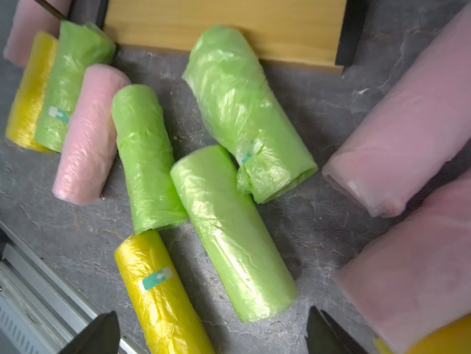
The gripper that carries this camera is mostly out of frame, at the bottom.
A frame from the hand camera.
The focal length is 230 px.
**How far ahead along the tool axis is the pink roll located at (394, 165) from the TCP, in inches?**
2.9

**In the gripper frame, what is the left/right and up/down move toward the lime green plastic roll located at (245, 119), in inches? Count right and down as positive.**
(1.1, -2.3)

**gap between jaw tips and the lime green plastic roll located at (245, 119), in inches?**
5.8

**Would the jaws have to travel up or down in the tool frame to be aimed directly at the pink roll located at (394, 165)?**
up

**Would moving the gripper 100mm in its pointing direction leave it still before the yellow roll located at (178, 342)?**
no

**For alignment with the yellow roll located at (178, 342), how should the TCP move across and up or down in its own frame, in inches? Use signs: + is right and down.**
(-1.1, 3.9)

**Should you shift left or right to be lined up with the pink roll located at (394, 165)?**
right

